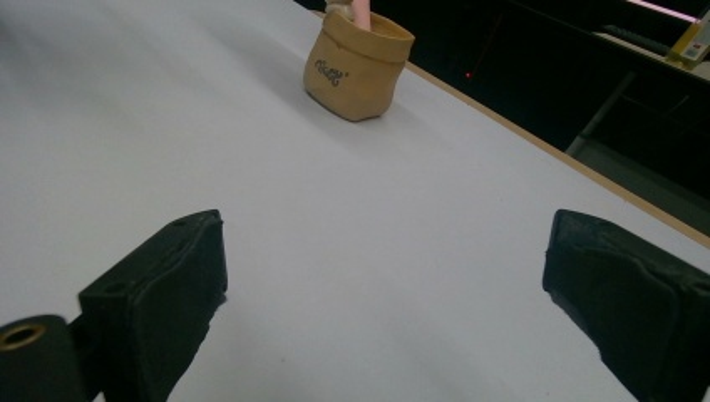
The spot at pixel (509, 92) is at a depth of 1737 millimetres.
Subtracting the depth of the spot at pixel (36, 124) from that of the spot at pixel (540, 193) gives 118 millimetres.
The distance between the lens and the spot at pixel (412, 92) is 432 millimetres.
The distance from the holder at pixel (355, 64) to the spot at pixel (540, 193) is 197 millimetres.
